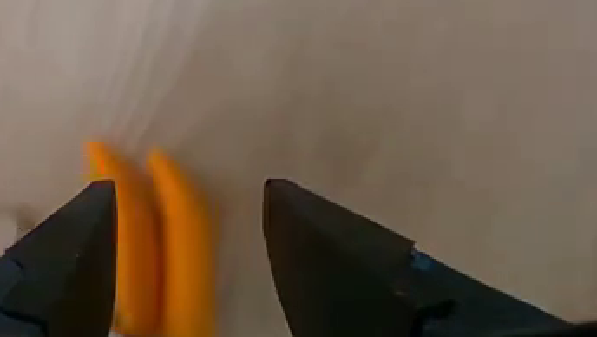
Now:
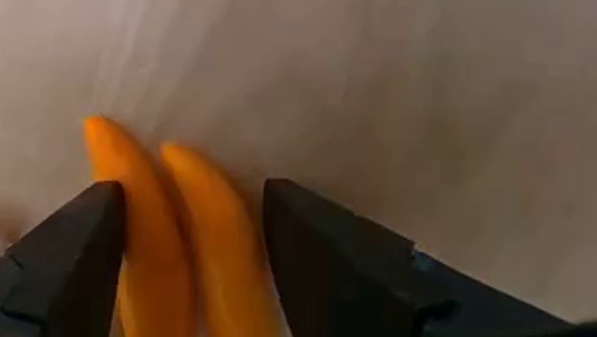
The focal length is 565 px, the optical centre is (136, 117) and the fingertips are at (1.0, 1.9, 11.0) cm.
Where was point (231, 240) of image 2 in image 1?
[192, 223]
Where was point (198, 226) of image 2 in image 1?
[169, 213]
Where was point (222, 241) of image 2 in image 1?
[186, 223]
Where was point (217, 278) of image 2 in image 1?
[179, 256]
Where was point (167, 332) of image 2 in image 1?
[142, 298]
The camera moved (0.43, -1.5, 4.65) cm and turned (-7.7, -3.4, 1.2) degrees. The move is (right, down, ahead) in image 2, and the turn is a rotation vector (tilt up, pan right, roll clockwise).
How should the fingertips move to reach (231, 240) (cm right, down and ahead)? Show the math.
Match in image 1: (192, 223)
Lens distortion: small
Without the rotation = (192, 223) rotated by (7.7, 3.4, -1.2) degrees = (226, 145)
Parallax in y = 145 - 240 = -95 px
Pixels from centre = 145 - 117 = 28 px
Depth = (focal length * move down - pixels from centre * move ahead) / parallax = (565 * (-1.5) - 28 * 4.65) / (-95) = (-847.5 - 130.2) / (-95) = -977.7 / (-95) = 10.3 cm
Right of the camera = (x - centre x) * depth / focal length = (231 - 136) * 10.3 / 565 = 1.7 cm
Down from the camera = (y - centre y) * depth / focal length = (240 - 117) * 10.3 / 565 = 2.2 cm
Offset = (right, down, depth) - fingertips = (1.7, 2.2, 10.3) - (1.0, 1.9, 11.0) = (0.7, 0.3, -0.7) cm
Is that point where the fingertips would close? yes
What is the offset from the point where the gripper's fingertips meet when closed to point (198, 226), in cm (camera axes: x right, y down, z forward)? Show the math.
Match in image 1: (169, 213)
Lens distortion: small
Without the rotation = (169, 213) rotated by (7.7, 3.4, -1.2) degrees = (203, 135)
Parallax in y = 135 - 226 = -91 px
Pixels from centre = 135 - 117 = 18 px
Depth = (focal length * move down - pixels from centre * move ahead) / parallax = (565 * (-1.5) - 18 * 4.65) / (-91) = (-847.5 - 83.7) / (-91) = -931.2 / (-91) = 10.2 cm
Right of the camera = (x - centre x) * depth / focal length = (198 - 136) * 10.2 / 565 = 1.1 cm
Down from the camera = (y - centre y) * depth / focal length = (226 - 117) * 10.2 / 565 = 2.0 cm
Offset = (right, down, depth) - fingertips = (1.1, 2.0, 10.2) - (1.0, 1.9, 11.0) = (0.1, 0.1, -0.8) cm
Is that point where the fingertips would close? yes
